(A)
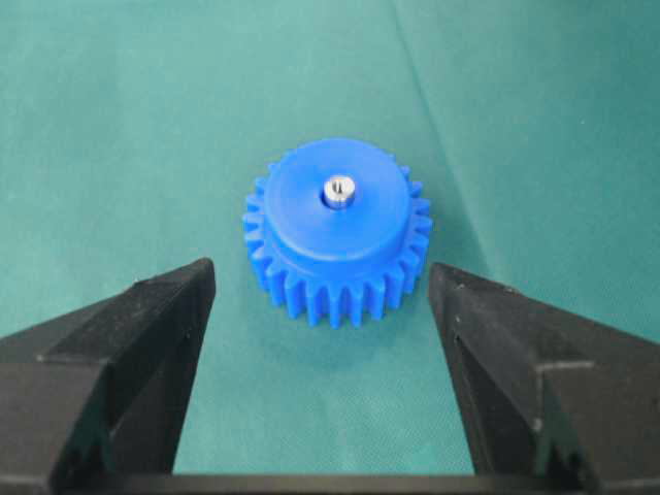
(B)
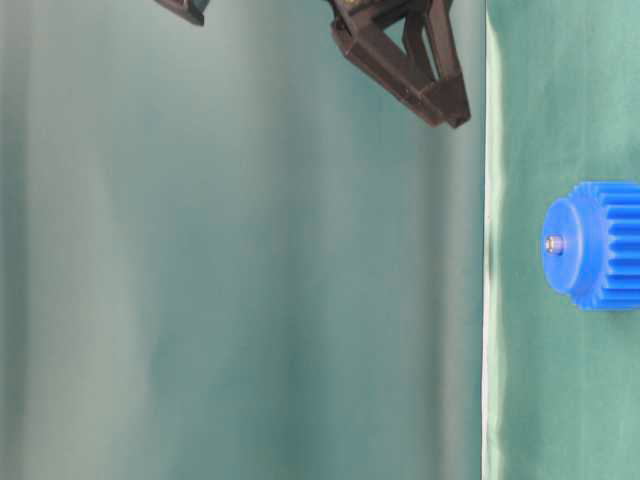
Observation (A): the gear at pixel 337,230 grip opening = 7.8cm
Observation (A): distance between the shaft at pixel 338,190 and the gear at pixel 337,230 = 1.8cm
